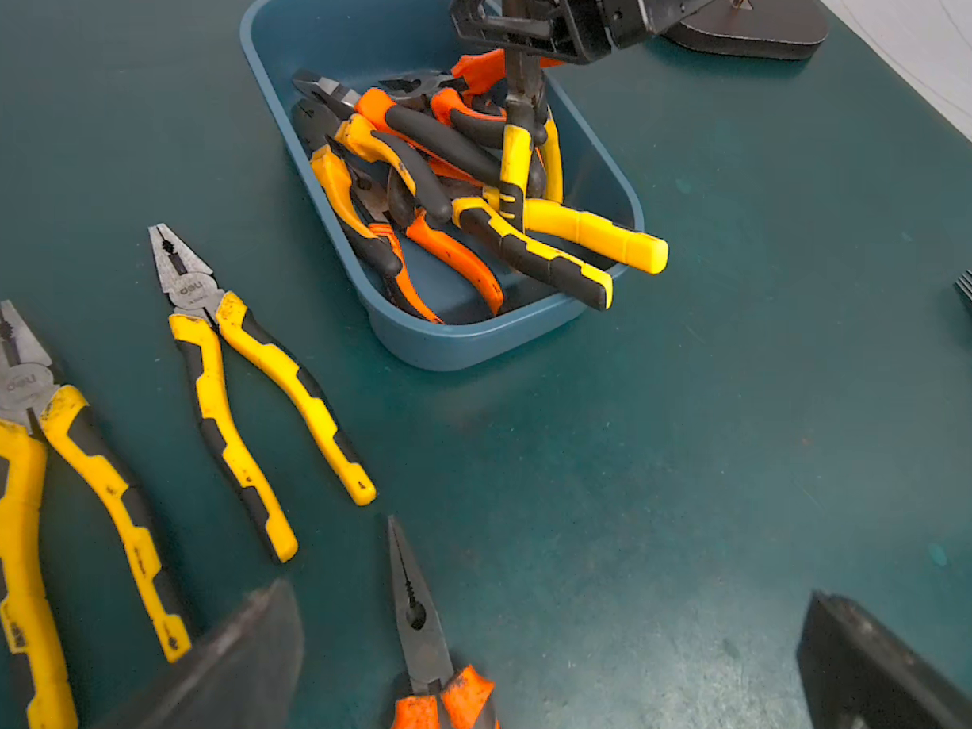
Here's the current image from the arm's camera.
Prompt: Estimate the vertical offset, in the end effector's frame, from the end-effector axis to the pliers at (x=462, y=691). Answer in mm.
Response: 137 down

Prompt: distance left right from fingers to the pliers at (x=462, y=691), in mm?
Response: 37 left

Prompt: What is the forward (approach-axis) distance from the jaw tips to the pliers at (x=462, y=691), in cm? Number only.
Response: 7.0

